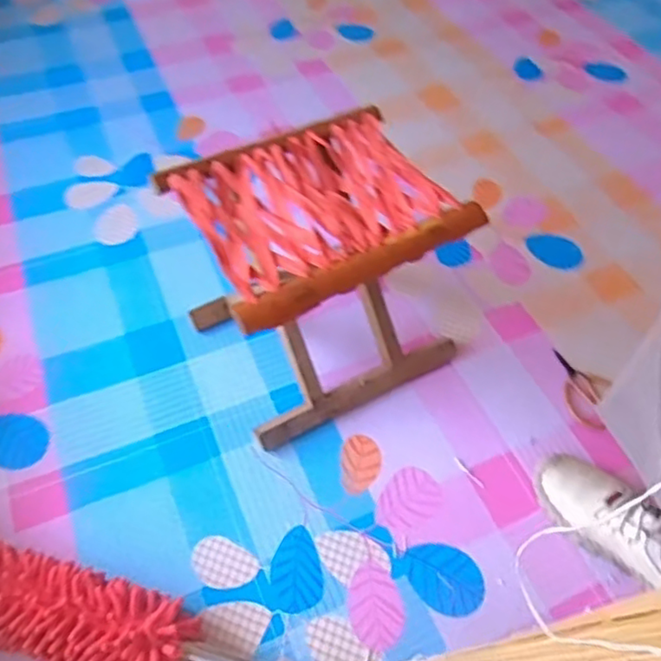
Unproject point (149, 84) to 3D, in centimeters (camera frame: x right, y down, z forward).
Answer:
(-33.4, -45.4, 116.0)

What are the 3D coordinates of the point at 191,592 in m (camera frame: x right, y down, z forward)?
(-0.144, 0.272, 0.657)

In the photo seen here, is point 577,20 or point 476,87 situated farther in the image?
point 577,20

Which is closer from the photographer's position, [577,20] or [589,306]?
[589,306]

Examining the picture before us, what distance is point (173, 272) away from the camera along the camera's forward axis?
907mm

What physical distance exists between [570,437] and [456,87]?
0.73 metres

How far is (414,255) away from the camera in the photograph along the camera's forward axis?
24.74 inches

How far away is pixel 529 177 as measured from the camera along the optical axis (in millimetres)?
1033

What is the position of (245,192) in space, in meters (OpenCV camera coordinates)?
(-0.090, -0.147, 0.669)

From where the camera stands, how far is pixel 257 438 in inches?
29.83

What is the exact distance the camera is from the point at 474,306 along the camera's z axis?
0.89 metres

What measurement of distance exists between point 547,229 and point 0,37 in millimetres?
1095

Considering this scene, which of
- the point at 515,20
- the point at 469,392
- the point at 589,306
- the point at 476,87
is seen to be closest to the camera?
the point at 469,392

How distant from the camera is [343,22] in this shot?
1.29 meters

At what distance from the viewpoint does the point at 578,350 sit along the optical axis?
32.80 inches

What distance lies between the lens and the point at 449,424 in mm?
776

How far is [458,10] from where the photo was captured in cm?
136.6

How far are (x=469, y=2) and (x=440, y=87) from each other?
1.078 feet

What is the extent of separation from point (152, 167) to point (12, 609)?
0.70 metres

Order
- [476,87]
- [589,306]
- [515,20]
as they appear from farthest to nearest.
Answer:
[515,20] → [476,87] → [589,306]

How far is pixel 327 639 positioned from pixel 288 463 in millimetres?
194

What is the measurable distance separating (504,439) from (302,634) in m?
0.32

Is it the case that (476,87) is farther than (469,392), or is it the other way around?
(476,87)
